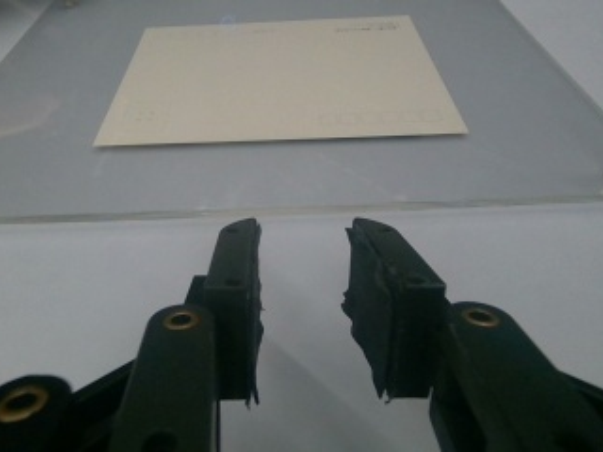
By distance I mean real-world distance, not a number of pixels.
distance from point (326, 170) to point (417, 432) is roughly 11.3 centimeters
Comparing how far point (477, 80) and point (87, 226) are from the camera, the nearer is point (87, 226).
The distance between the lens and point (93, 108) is 22.4 centimeters.
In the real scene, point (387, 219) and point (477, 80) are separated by 12.6 centimeters, point to point.
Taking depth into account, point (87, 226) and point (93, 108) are 9.2 centimeters apart.
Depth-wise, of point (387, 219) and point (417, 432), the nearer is point (417, 432).
